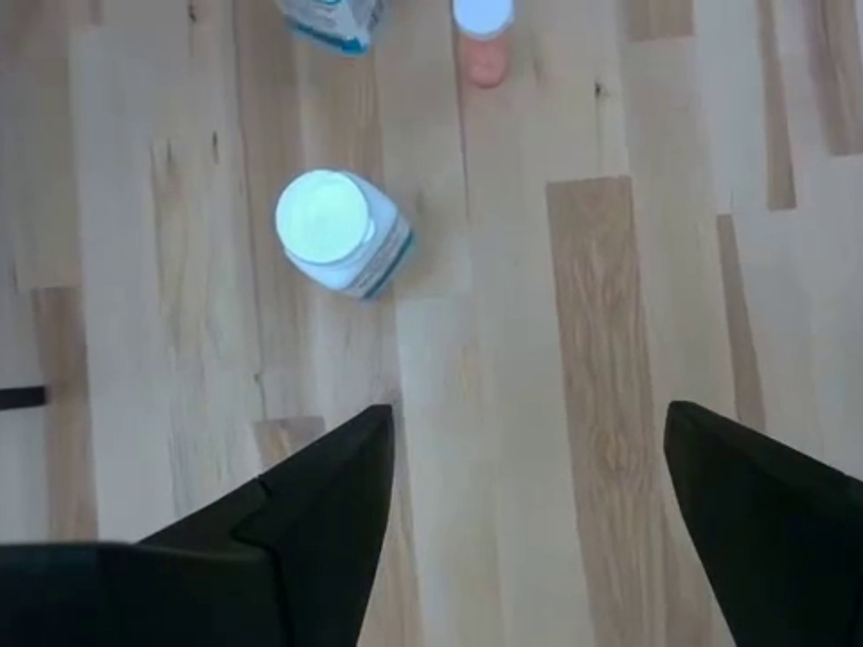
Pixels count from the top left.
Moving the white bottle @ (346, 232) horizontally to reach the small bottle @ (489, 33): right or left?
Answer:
Right.
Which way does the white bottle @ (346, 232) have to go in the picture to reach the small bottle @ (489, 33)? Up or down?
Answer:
Up.
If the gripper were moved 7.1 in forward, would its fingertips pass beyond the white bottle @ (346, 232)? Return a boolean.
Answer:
True
